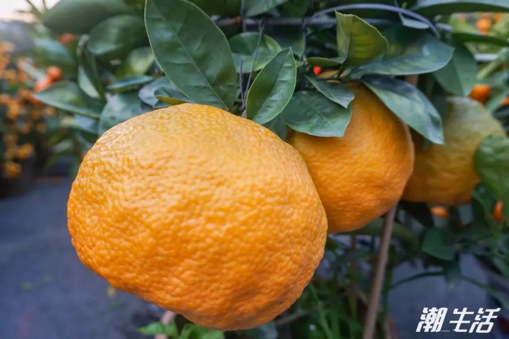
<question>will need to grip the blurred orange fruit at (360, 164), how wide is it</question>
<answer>roughly 7.4 cm</answer>
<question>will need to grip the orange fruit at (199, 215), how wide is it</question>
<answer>roughly 10.9 cm</answer>
